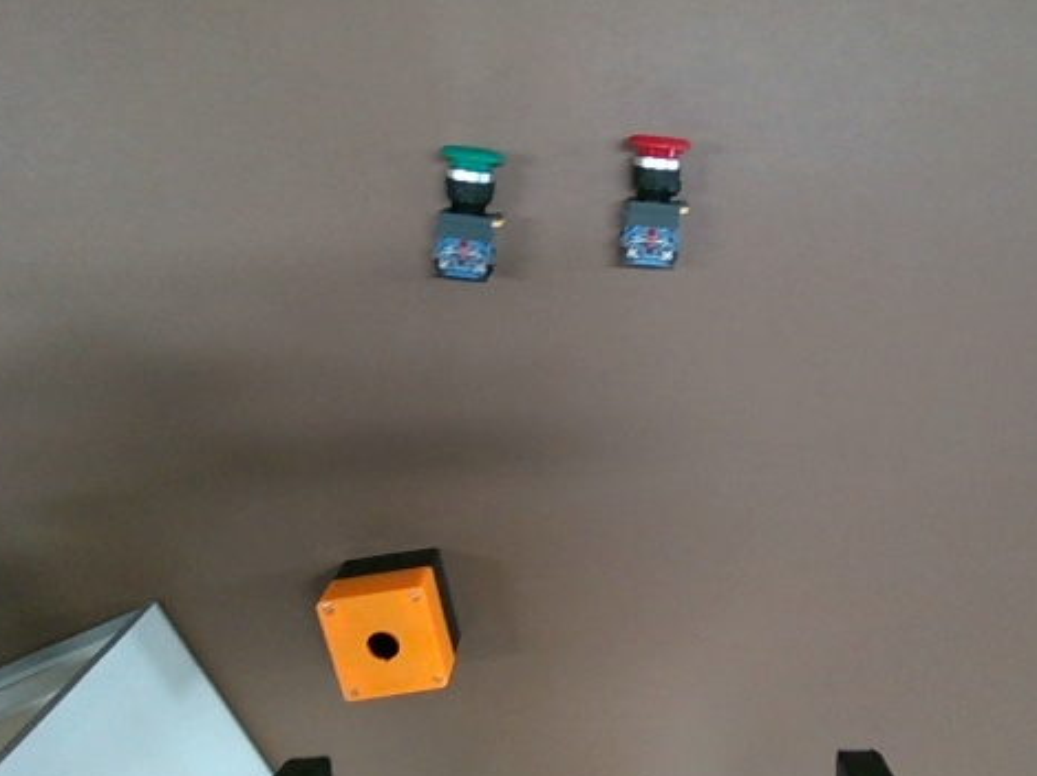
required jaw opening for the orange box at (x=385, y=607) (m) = 0.086
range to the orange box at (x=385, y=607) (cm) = 56.5
